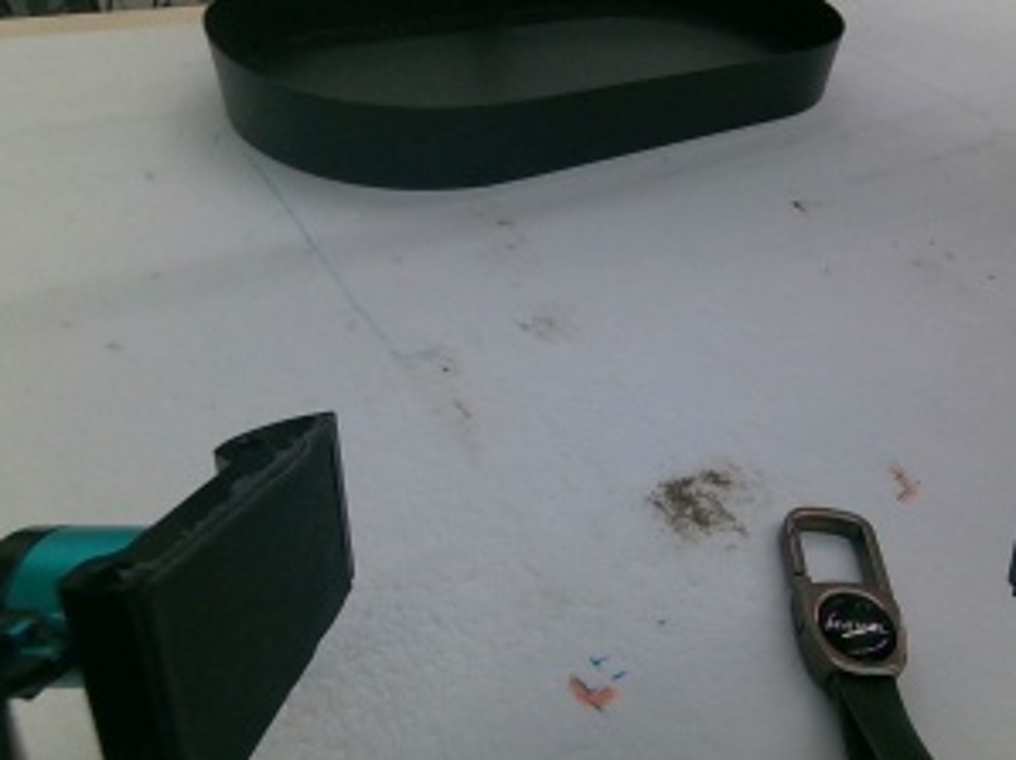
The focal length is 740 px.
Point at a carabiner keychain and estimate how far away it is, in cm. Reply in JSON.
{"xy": [843, 611], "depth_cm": 15.2}
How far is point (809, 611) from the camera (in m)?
0.152
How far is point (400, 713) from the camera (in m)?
0.136
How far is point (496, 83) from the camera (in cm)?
33.2
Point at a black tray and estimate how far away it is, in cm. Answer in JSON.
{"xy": [363, 69], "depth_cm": 32.4}
